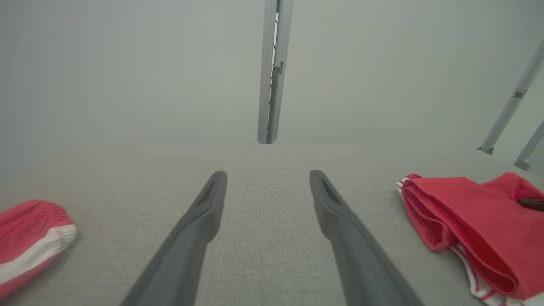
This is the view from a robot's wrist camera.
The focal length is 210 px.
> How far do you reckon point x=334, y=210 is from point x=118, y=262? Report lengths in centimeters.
Approx. 20.2 centimeters.
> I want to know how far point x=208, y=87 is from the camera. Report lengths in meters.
Approx. 0.601 meters.
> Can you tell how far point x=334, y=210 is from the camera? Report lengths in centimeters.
Approx. 7.9 centimeters.
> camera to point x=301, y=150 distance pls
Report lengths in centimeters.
Approx. 40.9 centimeters.
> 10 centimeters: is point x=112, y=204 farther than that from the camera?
Yep.
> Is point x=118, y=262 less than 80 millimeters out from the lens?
Nope.
